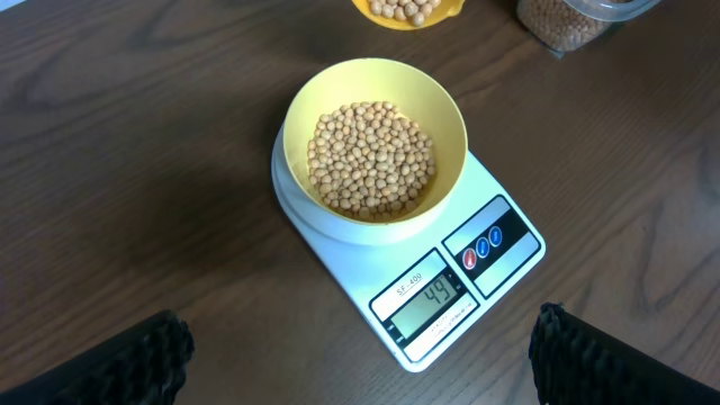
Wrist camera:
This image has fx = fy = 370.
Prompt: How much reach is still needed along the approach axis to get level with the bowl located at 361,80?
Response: 8.2 in

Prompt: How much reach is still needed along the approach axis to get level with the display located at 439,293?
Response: 5.6 in

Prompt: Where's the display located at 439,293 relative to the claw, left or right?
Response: right

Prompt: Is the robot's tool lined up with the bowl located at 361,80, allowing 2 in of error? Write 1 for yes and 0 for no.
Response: 1

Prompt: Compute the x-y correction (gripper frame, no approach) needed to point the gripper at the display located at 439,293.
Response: right: 2.3 in and down: 4.2 in

